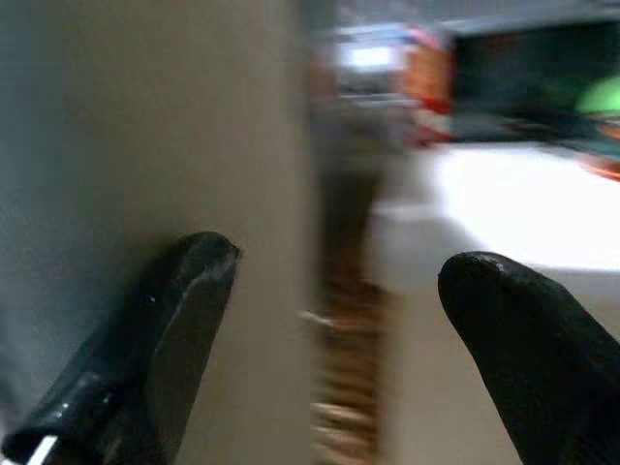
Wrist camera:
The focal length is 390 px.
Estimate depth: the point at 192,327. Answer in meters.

Depth: 0.072 m.

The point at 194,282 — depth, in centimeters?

Approximately 7.3 cm.

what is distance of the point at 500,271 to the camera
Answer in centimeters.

8.1 cm, roughly.

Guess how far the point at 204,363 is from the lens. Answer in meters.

I'd estimate 0.083 m.

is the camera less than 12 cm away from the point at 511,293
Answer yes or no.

Yes.

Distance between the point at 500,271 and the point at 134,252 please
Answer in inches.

The distance is about 3.0 in.

